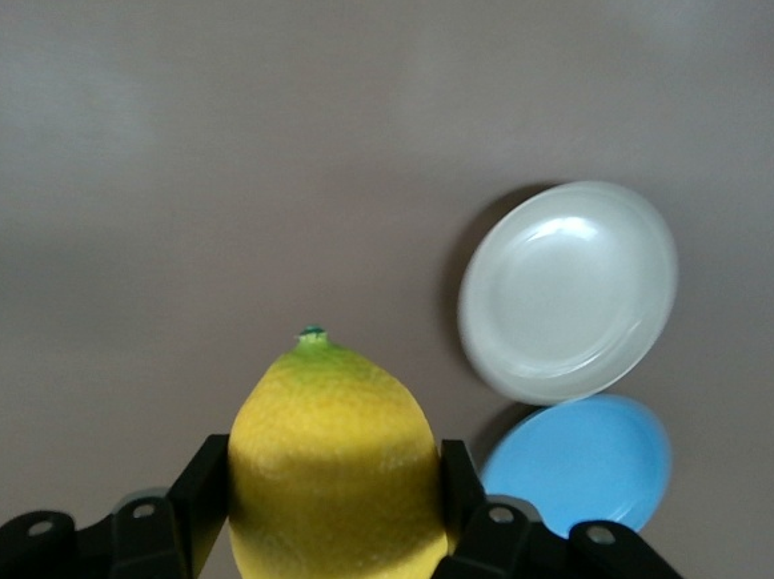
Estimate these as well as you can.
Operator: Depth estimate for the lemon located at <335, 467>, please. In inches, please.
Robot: 4.7in or so.
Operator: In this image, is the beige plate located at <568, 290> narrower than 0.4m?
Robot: Yes.
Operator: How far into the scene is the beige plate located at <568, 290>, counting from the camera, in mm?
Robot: Estimated at 463mm.
